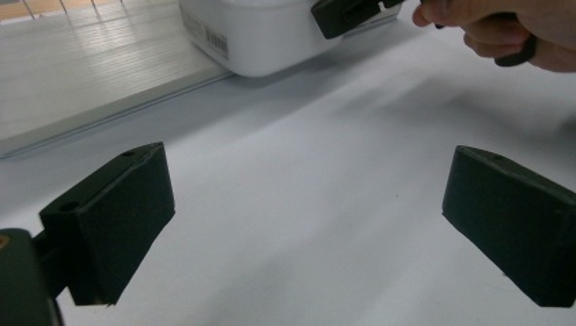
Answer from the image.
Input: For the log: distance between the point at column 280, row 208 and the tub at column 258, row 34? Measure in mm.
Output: approx 113 millimeters
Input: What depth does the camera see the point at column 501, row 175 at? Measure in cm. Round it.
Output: Close to 7 centimeters.
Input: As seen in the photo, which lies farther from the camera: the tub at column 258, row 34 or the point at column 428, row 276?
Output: That's the tub at column 258, row 34.
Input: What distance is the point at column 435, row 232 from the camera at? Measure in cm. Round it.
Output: It's about 17 centimeters away.
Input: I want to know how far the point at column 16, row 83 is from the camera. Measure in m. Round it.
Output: Roughly 0.20 meters from the viewpoint.
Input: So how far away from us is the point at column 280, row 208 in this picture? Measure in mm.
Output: 170 millimeters or so.
